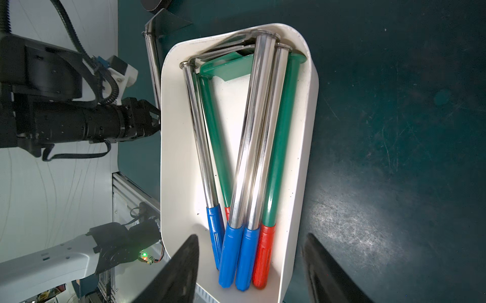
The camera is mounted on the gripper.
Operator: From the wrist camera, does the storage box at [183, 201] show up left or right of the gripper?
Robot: Left
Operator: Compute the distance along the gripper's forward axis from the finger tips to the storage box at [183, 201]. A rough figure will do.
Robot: 22 cm
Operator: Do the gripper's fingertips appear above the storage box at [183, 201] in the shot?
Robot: No
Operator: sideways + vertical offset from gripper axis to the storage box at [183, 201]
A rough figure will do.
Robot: Left by 14 cm, down by 17 cm
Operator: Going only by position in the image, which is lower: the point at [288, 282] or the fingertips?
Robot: The point at [288, 282]
